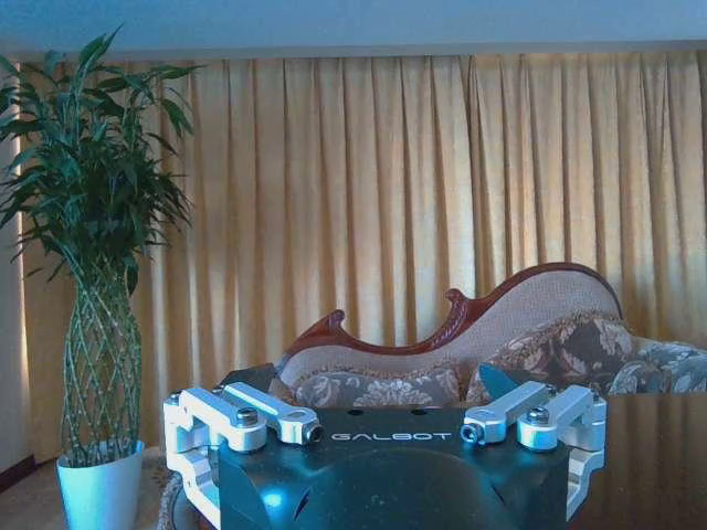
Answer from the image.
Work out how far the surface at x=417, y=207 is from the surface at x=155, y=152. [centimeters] 157.3 cm
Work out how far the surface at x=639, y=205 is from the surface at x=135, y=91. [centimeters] 285.6 cm
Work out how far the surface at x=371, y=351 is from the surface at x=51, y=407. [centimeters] 194.0 cm
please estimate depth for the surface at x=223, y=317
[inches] 101.6 in
